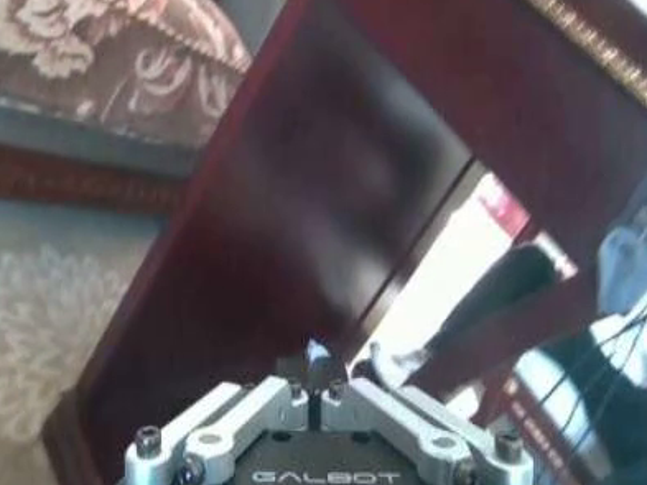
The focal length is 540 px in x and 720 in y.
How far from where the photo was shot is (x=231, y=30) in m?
1.135

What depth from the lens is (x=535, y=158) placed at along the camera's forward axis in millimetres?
555

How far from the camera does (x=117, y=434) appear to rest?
2.476 ft

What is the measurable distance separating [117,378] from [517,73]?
1.968 ft

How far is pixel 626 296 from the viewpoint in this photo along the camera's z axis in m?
0.521

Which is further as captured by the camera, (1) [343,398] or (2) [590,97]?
(2) [590,97]

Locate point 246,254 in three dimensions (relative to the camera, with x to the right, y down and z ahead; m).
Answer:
(-0.102, 0.010, 0.699)

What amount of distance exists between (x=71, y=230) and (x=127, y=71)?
1.278ft

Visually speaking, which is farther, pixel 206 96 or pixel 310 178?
pixel 206 96

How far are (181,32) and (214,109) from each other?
0.159 m

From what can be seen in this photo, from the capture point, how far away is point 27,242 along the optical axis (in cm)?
101.5

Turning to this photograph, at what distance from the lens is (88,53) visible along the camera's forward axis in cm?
80.6

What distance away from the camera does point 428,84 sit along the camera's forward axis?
60.1cm

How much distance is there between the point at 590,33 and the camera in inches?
20.89

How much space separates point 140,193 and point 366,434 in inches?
43.97

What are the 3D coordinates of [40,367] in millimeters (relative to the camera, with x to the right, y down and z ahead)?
(-475, 157, 874)

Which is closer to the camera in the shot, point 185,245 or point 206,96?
point 185,245

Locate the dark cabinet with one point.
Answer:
(407,122)
